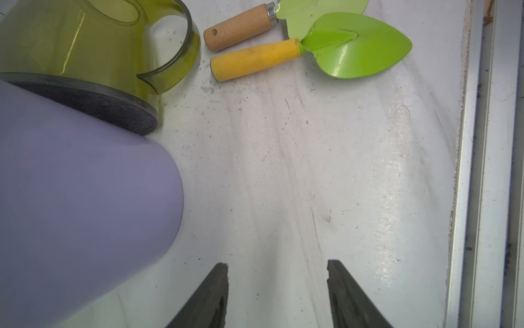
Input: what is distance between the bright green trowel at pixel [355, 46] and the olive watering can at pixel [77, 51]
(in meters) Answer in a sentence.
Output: The distance from the bright green trowel at pixel [355, 46] to the olive watering can at pixel [77, 51] is 0.24 m.
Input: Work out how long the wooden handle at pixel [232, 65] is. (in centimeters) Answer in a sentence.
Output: The true length of the wooden handle at pixel [232, 65], not its pixel size, is 9 cm.
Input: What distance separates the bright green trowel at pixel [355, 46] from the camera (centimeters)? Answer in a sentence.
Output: Measured from the camera, the bright green trowel at pixel [355, 46] is 17 cm away.
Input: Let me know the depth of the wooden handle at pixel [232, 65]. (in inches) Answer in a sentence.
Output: Along the camera's viewing axis, the wooden handle at pixel [232, 65] is 8 in out.
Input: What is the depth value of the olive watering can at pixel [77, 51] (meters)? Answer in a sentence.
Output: The distance between the lens and the olive watering can at pixel [77, 51] is 0.15 m.
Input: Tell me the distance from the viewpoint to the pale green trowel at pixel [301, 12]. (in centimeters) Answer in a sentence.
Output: The pale green trowel at pixel [301, 12] has a depth from the camera of 19 cm.
